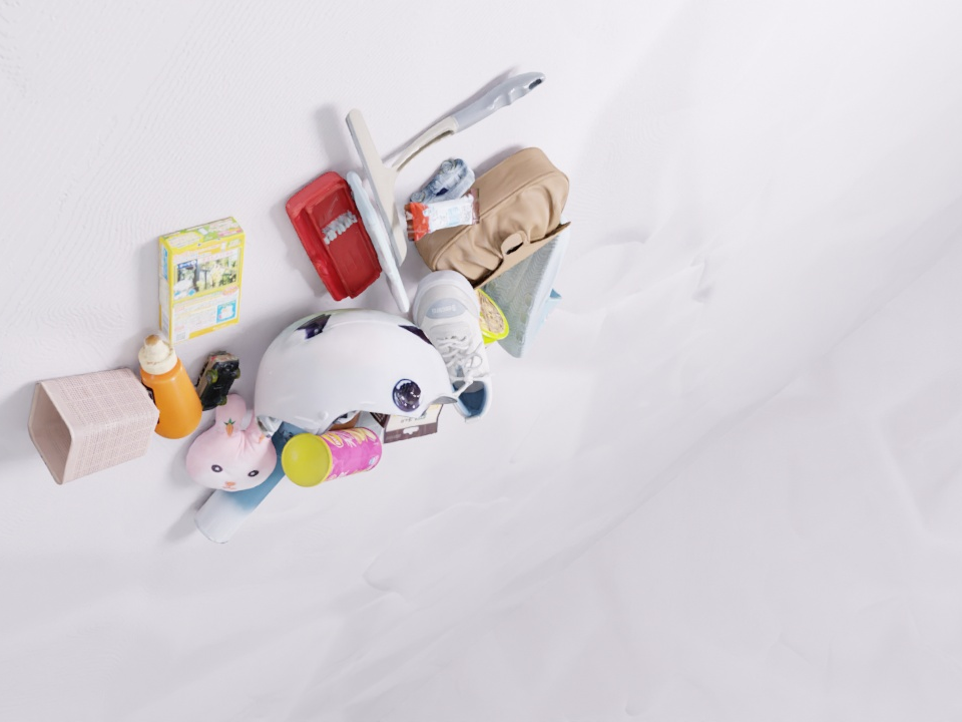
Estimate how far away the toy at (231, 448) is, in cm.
123.7
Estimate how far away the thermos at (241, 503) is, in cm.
133.4
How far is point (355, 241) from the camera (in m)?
1.007
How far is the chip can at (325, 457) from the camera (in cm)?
129.8
